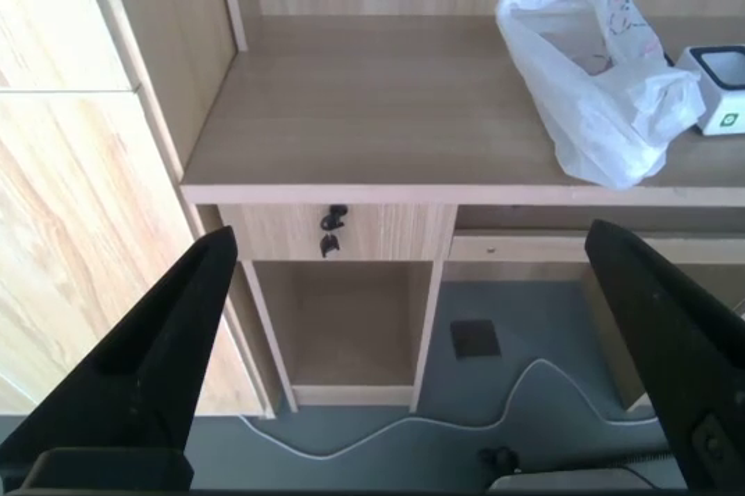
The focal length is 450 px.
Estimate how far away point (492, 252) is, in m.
0.588
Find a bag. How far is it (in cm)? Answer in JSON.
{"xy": [619, 102], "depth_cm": 43.5}
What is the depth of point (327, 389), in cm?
93.3
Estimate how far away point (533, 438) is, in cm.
97.6
